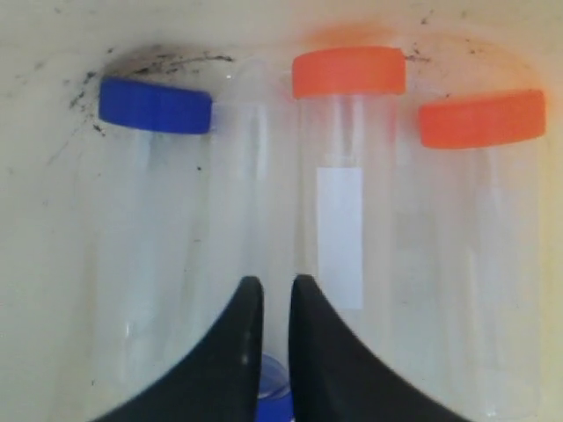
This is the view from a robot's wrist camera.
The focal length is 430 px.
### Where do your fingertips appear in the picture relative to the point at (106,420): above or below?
In the picture, the fingertips are above the point at (106,420).

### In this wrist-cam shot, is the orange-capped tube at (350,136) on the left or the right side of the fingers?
Relative to my fingers, the orange-capped tube at (350,136) is on my right.

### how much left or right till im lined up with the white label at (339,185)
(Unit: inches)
To line the gripper up with the white label at (339,185), it needs to move 0.8 in to the right.

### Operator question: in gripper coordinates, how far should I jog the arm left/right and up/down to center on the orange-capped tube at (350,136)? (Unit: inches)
The in-plane displacement from the gripper axis to the orange-capped tube at (350,136) amounts to 0.9 in to the right and 1.6 in up.

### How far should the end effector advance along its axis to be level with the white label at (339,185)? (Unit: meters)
Moving straight along its axis, the tool tip reaches the level of the white label at (339,185) after 0.030 m.

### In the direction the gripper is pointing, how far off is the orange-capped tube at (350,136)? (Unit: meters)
Along where the gripper points, the separation between its tips and the orange-capped tube at (350,136) is 0.034 m.

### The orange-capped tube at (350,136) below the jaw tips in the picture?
No.

